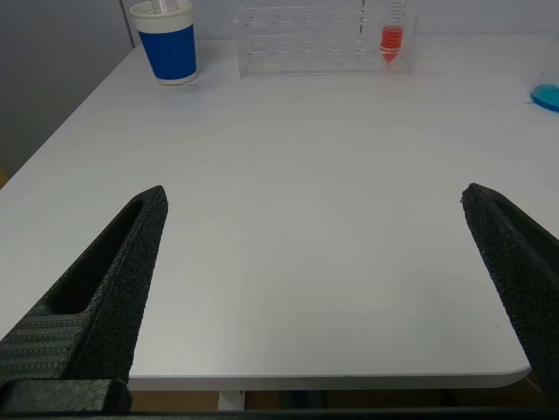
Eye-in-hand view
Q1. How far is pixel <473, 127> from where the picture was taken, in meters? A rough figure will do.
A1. 0.40 meters.

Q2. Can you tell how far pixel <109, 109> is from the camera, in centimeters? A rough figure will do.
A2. 47 centimeters.

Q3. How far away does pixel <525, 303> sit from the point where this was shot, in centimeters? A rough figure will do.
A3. 9 centimeters.

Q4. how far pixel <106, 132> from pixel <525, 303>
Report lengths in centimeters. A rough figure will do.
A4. 44 centimeters.

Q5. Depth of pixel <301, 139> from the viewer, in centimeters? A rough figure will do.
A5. 39 centimeters.

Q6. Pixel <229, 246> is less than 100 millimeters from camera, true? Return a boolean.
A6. False

